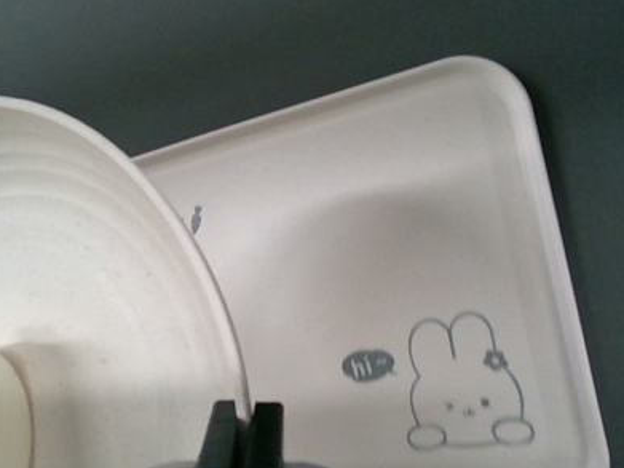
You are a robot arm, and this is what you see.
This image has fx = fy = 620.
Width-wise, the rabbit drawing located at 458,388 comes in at 4.7 cm.
